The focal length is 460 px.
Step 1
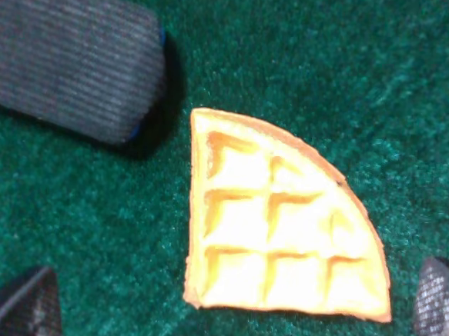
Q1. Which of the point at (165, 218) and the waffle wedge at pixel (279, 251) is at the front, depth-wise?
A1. the waffle wedge at pixel (279, 251)

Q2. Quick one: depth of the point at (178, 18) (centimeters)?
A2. 20.7cm

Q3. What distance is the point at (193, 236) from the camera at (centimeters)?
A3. 18.8cm

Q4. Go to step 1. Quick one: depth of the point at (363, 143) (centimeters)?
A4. 21.0cm

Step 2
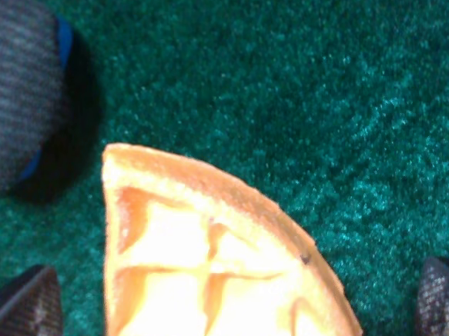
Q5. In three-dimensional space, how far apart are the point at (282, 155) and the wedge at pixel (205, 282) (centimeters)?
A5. 5.2cm

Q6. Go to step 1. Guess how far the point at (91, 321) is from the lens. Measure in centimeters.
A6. 22.2cm

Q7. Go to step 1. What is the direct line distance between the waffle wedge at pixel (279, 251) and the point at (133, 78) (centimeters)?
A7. 8.9cm

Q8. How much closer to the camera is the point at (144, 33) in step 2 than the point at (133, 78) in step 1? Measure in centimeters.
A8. 3.4cm

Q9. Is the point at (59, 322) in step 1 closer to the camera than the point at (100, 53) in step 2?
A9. yes

